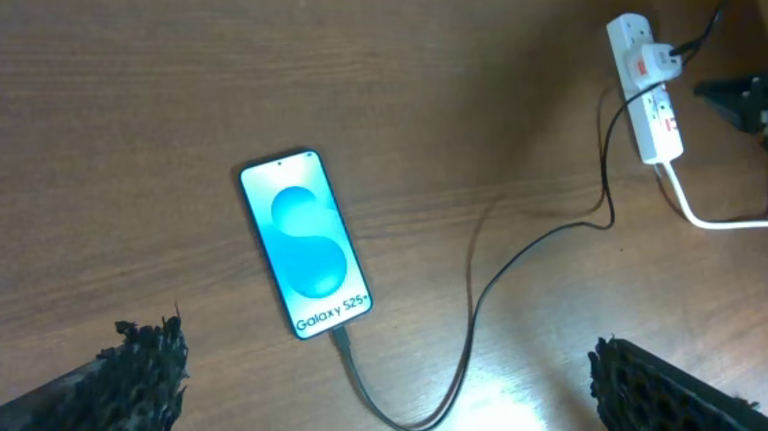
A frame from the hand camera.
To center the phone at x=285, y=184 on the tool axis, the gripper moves 10.0 centimeters left and 8.7 centimeters down.
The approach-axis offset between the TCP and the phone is 29.4 centimeters.
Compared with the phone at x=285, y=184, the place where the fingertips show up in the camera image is lower.
